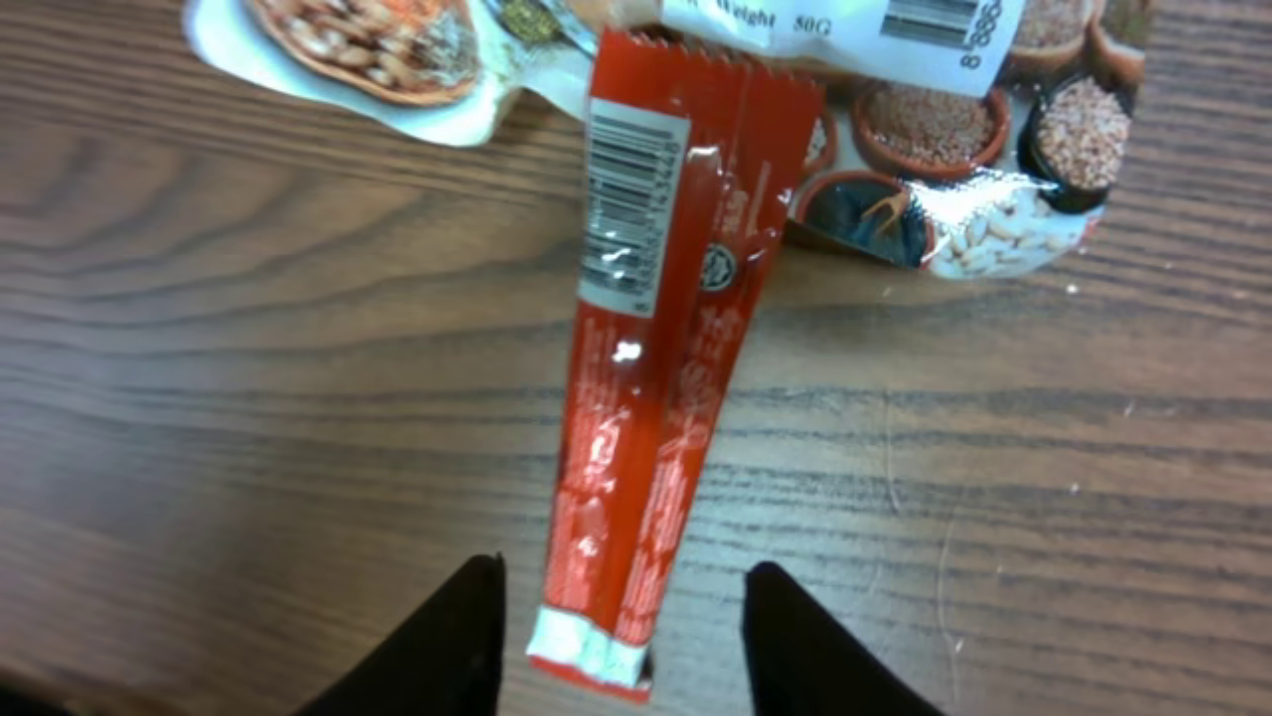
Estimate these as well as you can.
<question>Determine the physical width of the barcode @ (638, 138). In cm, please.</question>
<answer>1.4 cm.</answer>
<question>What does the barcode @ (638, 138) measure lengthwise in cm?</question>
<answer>3.3 cm.</answer>
